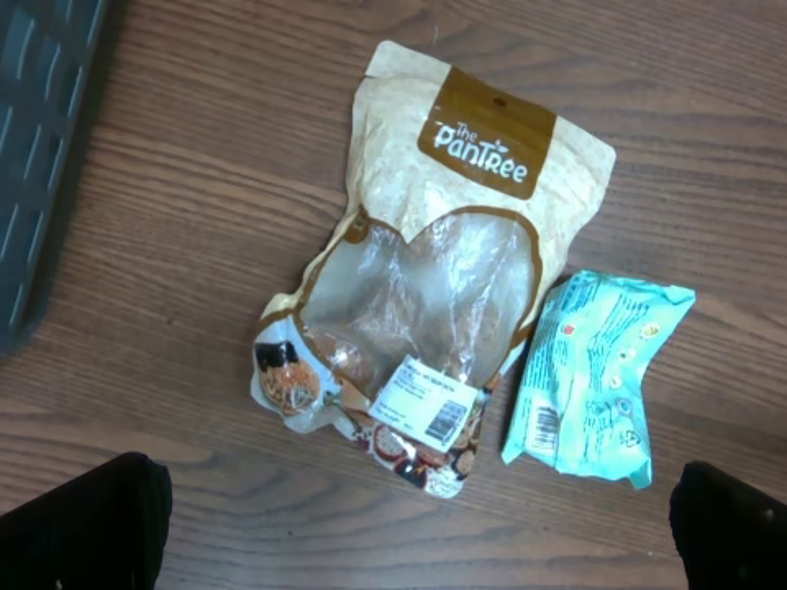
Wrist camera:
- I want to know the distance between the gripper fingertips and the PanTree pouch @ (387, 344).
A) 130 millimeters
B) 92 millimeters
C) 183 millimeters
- C
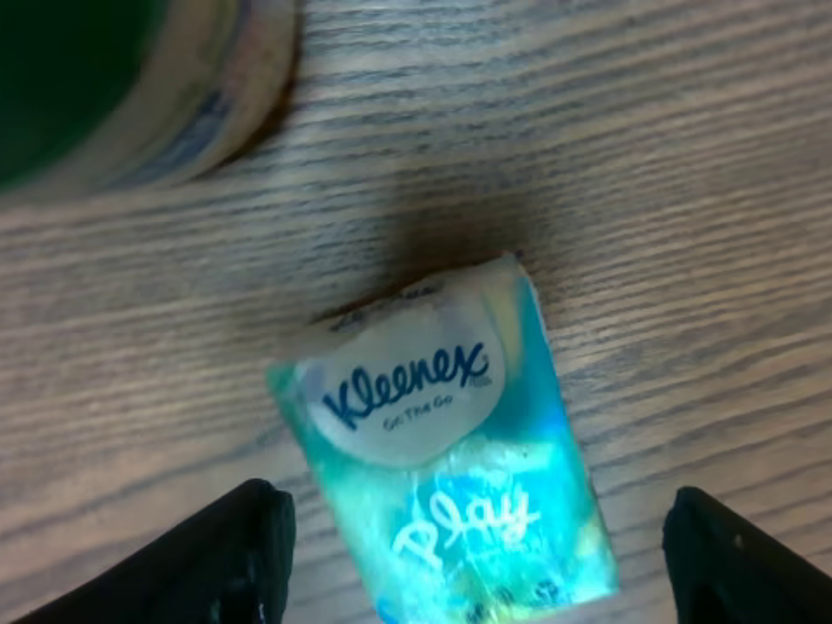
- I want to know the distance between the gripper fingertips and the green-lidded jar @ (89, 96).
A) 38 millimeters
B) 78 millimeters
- B
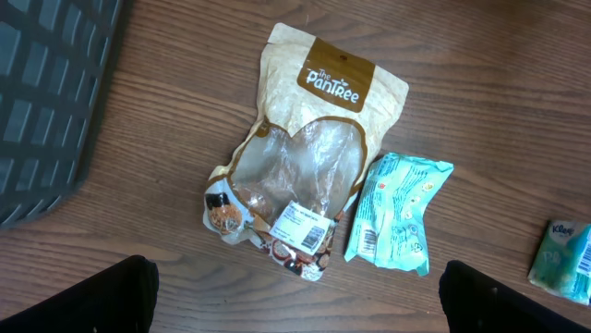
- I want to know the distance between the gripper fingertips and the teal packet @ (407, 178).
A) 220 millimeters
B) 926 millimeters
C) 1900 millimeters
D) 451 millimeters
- A
